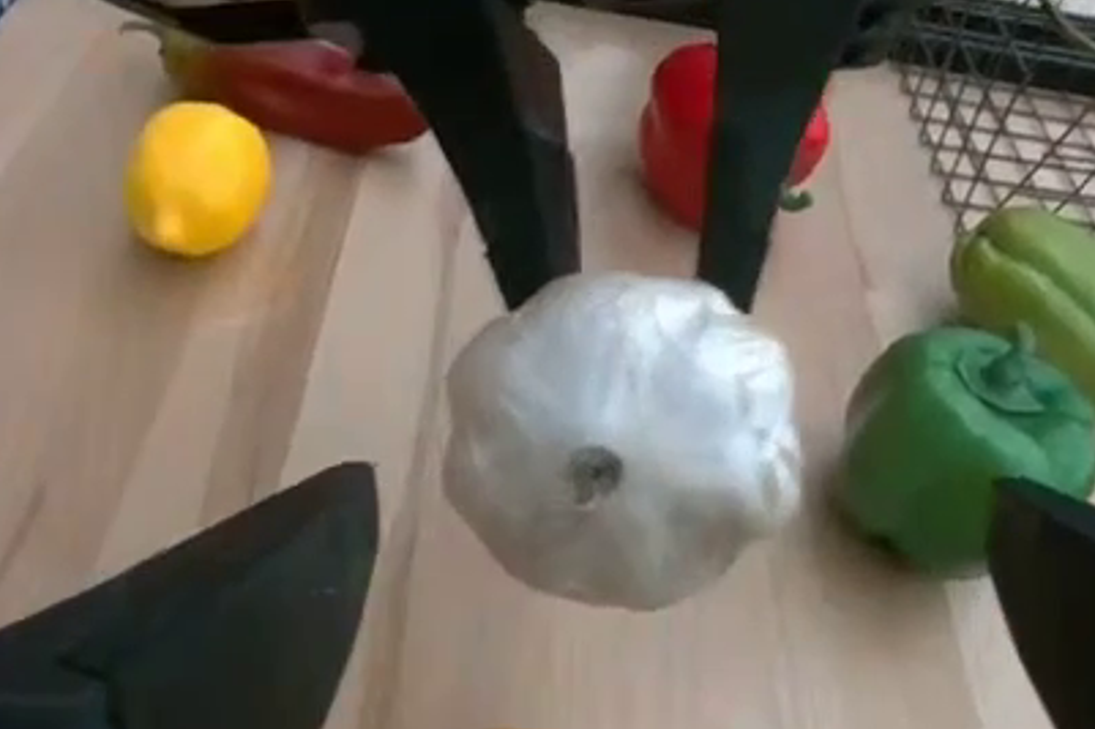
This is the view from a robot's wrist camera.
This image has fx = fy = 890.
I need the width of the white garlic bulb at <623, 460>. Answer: Best guess: 4.5 centimeters.
